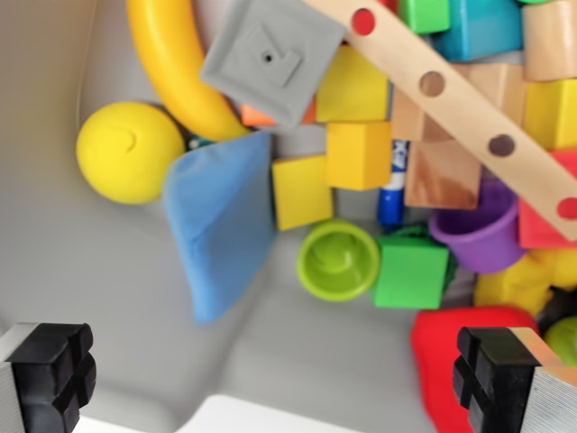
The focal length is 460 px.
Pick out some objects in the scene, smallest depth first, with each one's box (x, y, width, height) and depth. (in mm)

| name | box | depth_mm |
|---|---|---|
| gray plastic square | [201, 0, 144, 128] | 228 |
| wooden block | [434, 0, 89, 61] | 247 |
| wooden plank with holes | [302, 0, 275, 241] | 248 |
| yellow ball | [77, 102, 108, 103] | 257 |
| yellow toy banana | [127, 0, 122, 141] | 261 |
| wooden block | [523, 0, 54, 81] | 261 |
| yellow block | [525, 79, 52, 72] | 276 |
| wooden block | [392, 64, 135, 78] | 278 |
| yellow block | [327, 122, 65, 68] | 278 |
| purple cup | [429, 180, 97, 93] | 279 |
| yellow block | [316, 45, 73, 77] | 282 |
| wooden block | [241, 99, 75, 27] | 285 |
| wooden block | [405, 141, 76, 68] | 295 |
| yellow block | [272, 155, 61, 75] | 301 |
| yellow block | [473, 253, 80, 63] | 307 |
| green block | [372, 236, 78, 73] | 308 |
| blue marker | [378, 141, 31, 86] | 309 |
| green cup | [297, 219, 83, 83] | 333 |

